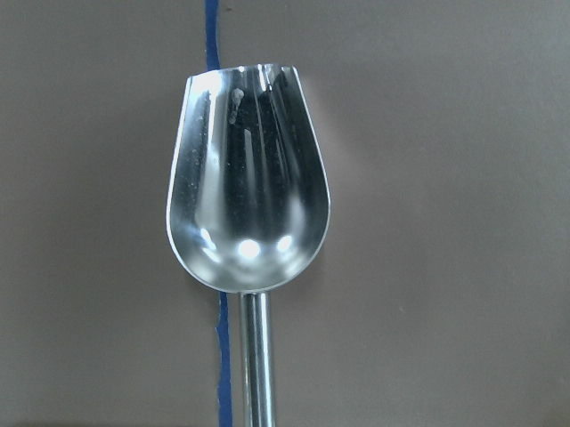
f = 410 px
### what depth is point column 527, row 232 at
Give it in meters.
The distance between the lens and point column 527, row 232 is 0.261 m.

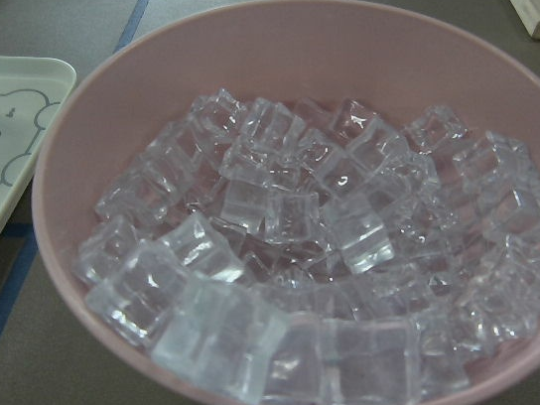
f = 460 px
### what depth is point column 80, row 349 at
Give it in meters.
The distance between the lens and point column 80, row 349 is 0.219 m.

